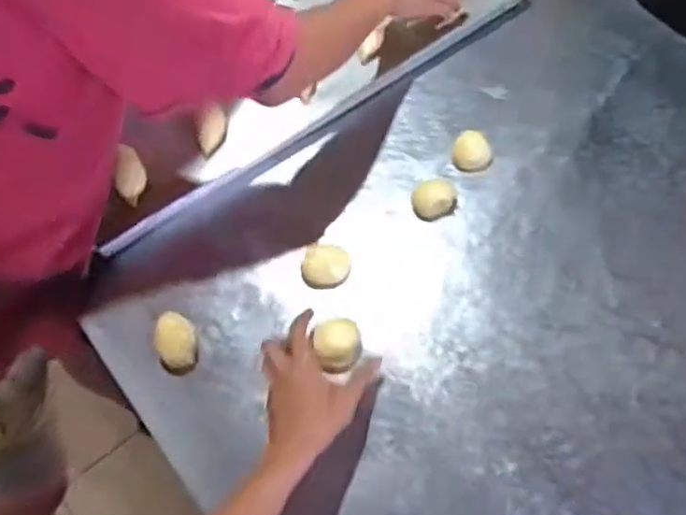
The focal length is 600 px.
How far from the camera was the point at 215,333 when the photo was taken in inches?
27.85

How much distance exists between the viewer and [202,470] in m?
0.666

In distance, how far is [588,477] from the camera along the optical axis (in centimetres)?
60.8

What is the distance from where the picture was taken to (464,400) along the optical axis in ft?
2.109

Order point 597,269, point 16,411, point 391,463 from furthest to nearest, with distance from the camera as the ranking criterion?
point 16,411 > point 597,269 > point 391,463

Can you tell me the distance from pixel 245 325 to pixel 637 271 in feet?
1.552

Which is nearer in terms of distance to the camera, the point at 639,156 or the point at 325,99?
the point at 639,156

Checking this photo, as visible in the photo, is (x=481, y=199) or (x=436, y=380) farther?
(x=481, y=199)

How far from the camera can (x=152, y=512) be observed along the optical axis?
4.190 feet

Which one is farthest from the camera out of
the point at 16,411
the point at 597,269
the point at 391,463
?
the point at 16,411

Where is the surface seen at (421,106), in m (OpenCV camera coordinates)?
(0.109, -0.204, 0.802)

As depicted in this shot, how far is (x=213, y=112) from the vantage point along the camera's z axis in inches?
31.09

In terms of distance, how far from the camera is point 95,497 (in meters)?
1.239

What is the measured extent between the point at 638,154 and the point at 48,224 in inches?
28.19

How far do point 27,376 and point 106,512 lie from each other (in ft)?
2.037

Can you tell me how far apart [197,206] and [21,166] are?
0.184 metres

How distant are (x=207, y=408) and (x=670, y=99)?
28.19 inches

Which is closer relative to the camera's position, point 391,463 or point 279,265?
point 391,463

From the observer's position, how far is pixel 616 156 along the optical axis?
75.7 centimetres

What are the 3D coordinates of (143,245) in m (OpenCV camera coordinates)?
(-0.231, -0.015, 0.741)

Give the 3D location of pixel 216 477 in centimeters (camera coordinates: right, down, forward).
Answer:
(-13.1, 23.3, 66.4)

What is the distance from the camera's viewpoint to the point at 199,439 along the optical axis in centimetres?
67.5

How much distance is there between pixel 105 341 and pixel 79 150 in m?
0.206
